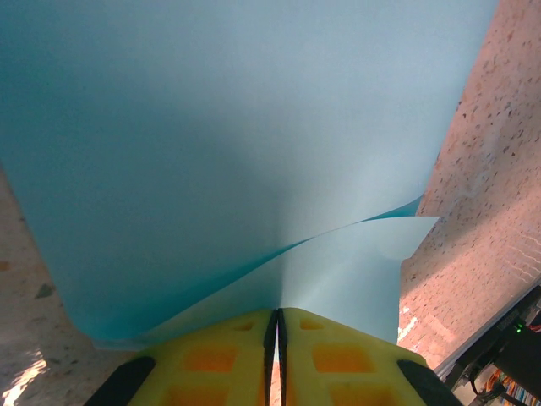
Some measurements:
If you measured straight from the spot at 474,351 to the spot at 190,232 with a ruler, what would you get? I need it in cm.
42.0cm
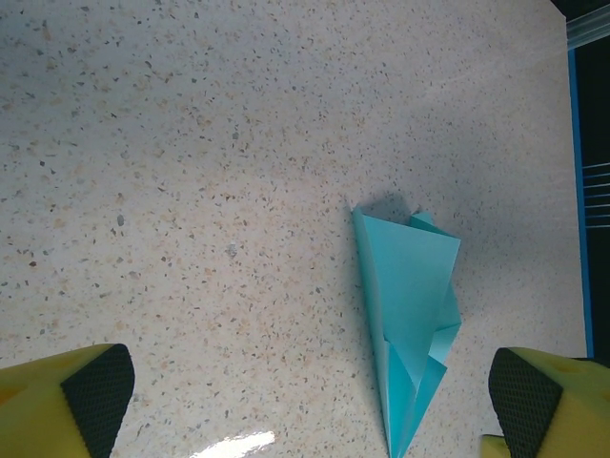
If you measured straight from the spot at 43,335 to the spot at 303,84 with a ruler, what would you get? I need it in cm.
21.7cm
